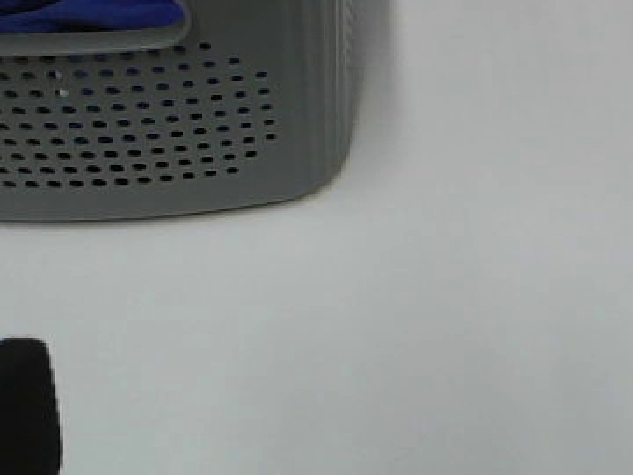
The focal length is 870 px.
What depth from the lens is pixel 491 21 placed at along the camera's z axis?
1.726ft

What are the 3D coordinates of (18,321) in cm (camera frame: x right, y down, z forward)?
(-13.7, 3.8, 42.6)

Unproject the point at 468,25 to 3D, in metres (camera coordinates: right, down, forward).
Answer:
(0.094, -0.132, 0.525)

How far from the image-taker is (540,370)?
0.387m

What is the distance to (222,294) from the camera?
1.394ft

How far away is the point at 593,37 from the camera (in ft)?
1.677

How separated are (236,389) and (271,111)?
12.4cm

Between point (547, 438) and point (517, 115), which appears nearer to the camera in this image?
point (547, 438)

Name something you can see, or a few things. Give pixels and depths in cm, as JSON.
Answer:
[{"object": "grey perforated basket", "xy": [109, 120], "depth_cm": 38.5}]

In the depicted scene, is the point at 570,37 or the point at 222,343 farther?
the point at 570,37

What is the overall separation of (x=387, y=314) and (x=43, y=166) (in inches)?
6.76

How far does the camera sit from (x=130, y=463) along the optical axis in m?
0.380

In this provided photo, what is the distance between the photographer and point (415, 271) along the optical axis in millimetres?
423

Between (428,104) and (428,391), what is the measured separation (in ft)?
0.581

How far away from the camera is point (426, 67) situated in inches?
19.92

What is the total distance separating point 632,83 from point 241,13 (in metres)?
0.258

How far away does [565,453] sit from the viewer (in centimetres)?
36.4
